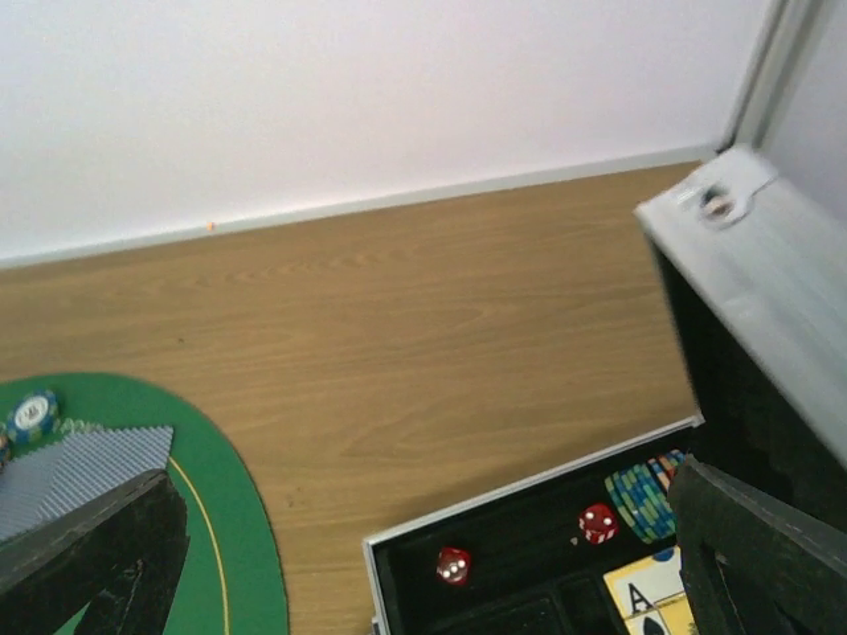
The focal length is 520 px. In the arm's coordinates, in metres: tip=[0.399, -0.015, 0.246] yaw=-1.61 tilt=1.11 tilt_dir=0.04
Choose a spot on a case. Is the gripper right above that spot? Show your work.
Case: pixel (751, 258)
Spot straight below the gripper: (497, 634)
Gap right in the image ≈ 0.077 m
Gap up in the image ≈ 0.053 m
Image right, in the arm's axes = (cos(yaw), sin(yaw)) = (cos(-1.61), sin(-1.61)) = (-0.039, -0.999)
Image up, in the arm's axes = (-sin(yaw), cos(yaw)) = (0.999, -0.039)
Move = gap right · image right + gap up · image up = 0.077 · (-0.039, -0.999) + 0.053 · (0.999, -0.039) = (0.050, -0.079) m
New position = tip + move = (0.399, -0.015) + (0.050, -0.079) = (0.449, -0.094) m
Distance to move = √(0.050² + (-0.079)²) = 0.093 m
Lined up (within 0.02 m)? 0.093 ≥ 0.02, so no
